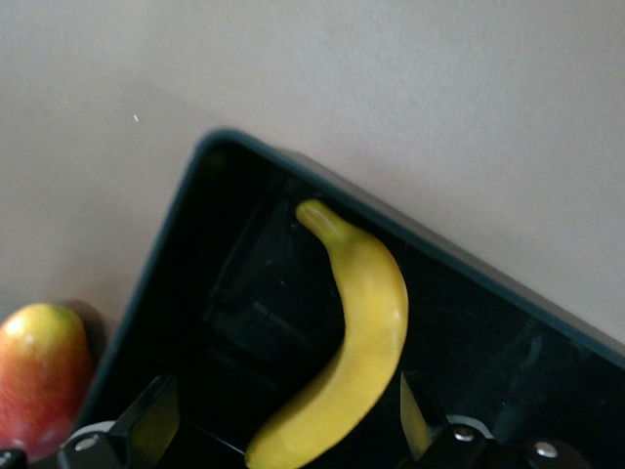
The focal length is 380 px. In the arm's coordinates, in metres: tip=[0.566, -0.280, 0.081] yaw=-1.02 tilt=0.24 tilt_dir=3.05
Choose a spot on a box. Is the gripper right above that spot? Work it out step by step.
Box: pixel (244, 293)
Spot straight below the gripper: (319, 296)
Offset right in the image ≈ -0.050 m
Offset up in the image ≈ 0.000 m
Image right, in the arm's axes = (cos(yaw), sin(yaw)) = (cos(-1.02), sin(-1.02)) = (0.523, -0.852)
Image up, in the arm's axes = (-sin(yaw), cos(yaw)) = (0.852, 0.523)
Move = offset right · image right + offset up · image up = -0.050 · (0.523, -0.852) + 0.000 · (0.852, 0.523) = (-0.026, 0.043) m
Target = tip + move = (0.566, -0.280) + (-0.026, 0.043) = (0.540, -0.237) m
Distance to move = √((-0.026)² + 0.043²) = 0.050 m
Lined up (within 0.02 m)? 0.050 ≥ 0.02, so no
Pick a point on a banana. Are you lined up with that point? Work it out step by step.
Banana: pixel (366, 323)
Spot straight below the gripper: (319, 296)
Offset right in the image ≈ 0.032 m
Offset up in the image ≈ 0.002 m
Image right, in the arm's axes = (cos(yaw), sin(yaw)) = (cos(-1.02), sin(-1.02)) = (0.523, -0.852)
Image up, in the arm's axes = (-sin(yaw), cos(yaw)) = (0.852, 0.523)
Move = offset right · image right + offset up · image up = 0.032 · (0.523, -0.852) + 0.002 · (0.852, 0.523) = (0.018, -0.026) m
Target = tip + move = (0.566, -0.280) + (0.018, -0.026) = (0.584, -0.306) m
Distance to move = √(0.018² + (-0.026)²) = 0.032 m
Lined up (within 0.02 m)? 0.032 ≥ 0.02, so no
